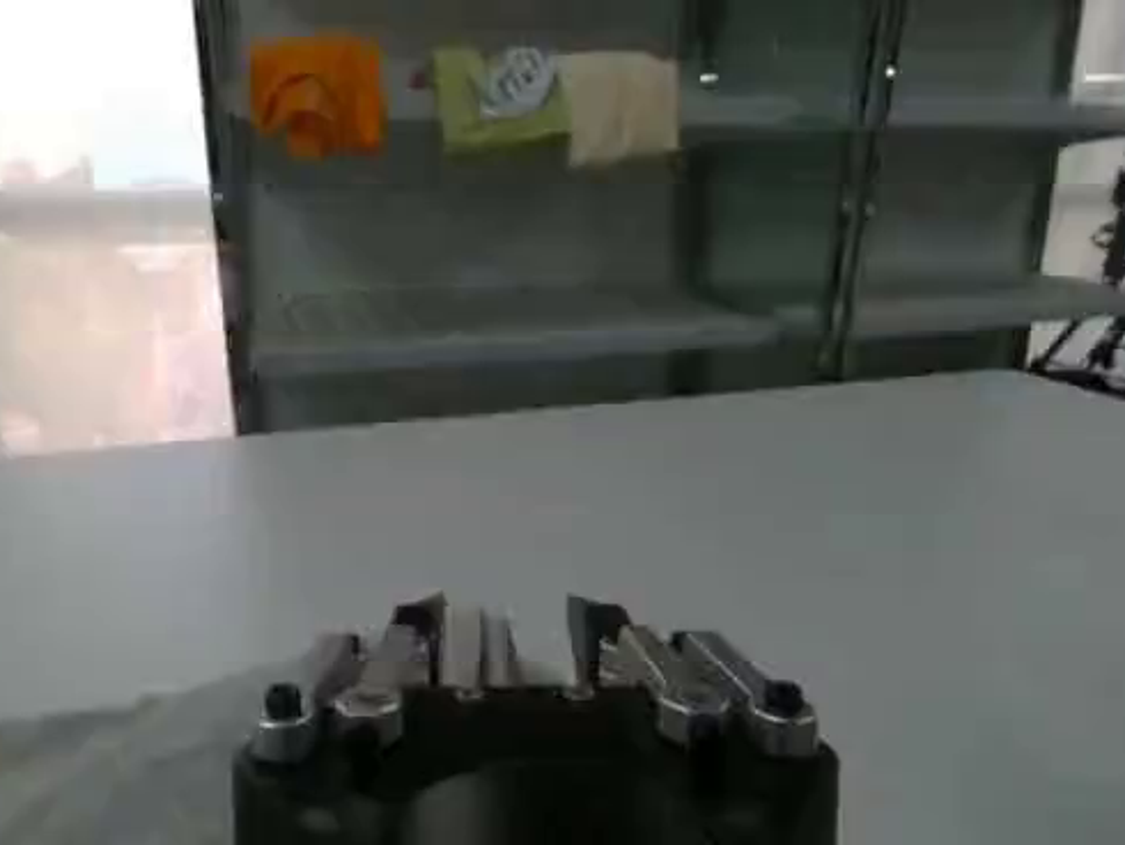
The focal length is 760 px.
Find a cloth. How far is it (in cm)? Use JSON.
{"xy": [315, 92], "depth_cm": 101.6}
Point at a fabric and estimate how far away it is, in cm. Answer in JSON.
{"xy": [474, 129], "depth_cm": 108.9}
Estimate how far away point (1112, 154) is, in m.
1.869
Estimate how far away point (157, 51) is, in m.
1.475
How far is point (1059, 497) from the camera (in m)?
0.507
